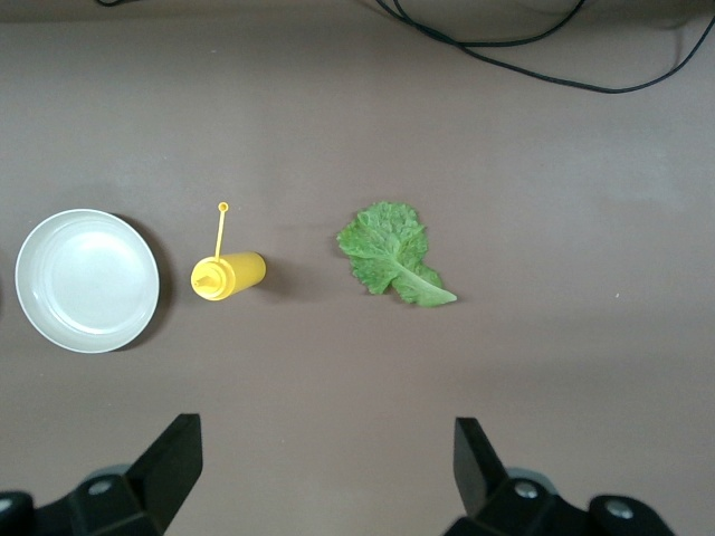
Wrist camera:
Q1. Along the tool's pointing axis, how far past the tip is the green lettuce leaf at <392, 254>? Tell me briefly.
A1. About 41.5 centimetres, forward only.

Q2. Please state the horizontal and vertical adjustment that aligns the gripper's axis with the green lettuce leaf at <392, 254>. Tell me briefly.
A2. Approximately 5.7 centimetres right and 3.2 centimetres up.

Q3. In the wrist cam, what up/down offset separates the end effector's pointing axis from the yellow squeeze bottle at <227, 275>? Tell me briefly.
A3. Approximately 1.9 centimetres up.

